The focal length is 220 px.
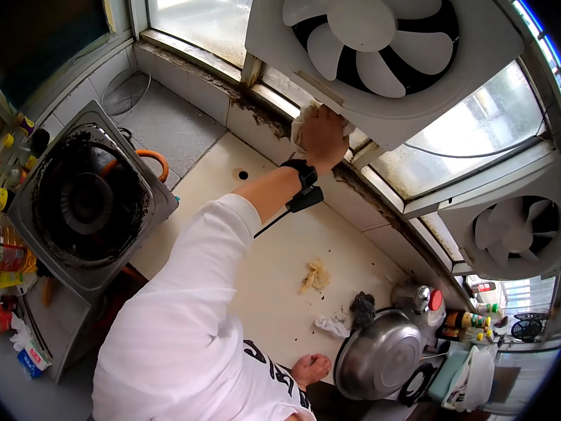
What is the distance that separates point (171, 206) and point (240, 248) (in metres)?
0.21

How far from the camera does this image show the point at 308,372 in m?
0.44

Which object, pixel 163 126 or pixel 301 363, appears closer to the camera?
pixel 301 363

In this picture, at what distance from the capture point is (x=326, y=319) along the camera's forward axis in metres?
0.52

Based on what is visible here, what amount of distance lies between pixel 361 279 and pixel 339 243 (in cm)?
13.4

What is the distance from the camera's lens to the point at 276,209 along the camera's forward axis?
34.2cm

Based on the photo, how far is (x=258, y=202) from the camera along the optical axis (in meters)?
0.32

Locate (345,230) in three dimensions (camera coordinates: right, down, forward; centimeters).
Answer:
(19.0, 5.8, 60.7)

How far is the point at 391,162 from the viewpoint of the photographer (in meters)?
0.44

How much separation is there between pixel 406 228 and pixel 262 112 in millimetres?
466

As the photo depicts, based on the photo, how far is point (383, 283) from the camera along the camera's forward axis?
61.6 cm

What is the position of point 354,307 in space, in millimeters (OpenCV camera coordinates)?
(220, 280, 553)

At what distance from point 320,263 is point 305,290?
8.2 cm

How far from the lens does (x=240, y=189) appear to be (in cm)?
30.6

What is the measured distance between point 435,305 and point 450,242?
0.706ft

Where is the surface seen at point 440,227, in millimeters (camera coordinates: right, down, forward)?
(454, 50, 483)

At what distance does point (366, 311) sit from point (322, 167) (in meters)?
0.43

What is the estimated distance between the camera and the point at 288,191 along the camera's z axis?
34.9cm

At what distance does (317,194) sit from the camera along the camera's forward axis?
399 mm
